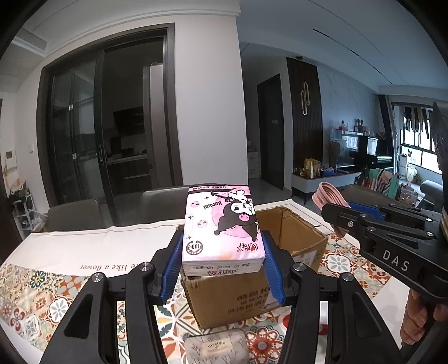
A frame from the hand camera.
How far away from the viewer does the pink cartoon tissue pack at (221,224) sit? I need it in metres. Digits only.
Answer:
0.109
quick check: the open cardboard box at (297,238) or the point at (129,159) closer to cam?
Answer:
open cardboard box at (297,238)
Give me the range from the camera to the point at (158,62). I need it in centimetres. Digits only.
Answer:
135.5
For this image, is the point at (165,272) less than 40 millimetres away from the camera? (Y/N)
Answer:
N.
